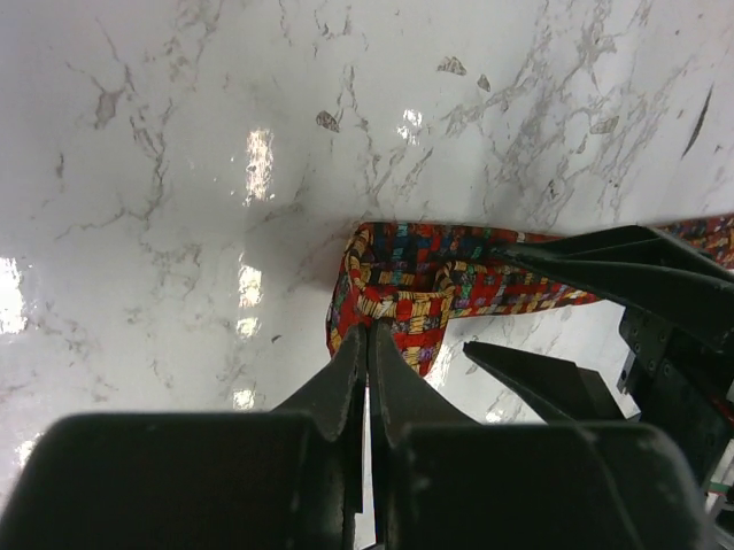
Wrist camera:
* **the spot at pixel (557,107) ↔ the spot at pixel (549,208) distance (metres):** 0.059
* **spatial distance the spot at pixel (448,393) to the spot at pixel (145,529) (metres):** 0.273
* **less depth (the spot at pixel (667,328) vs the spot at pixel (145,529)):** spot at pixel (145,529)
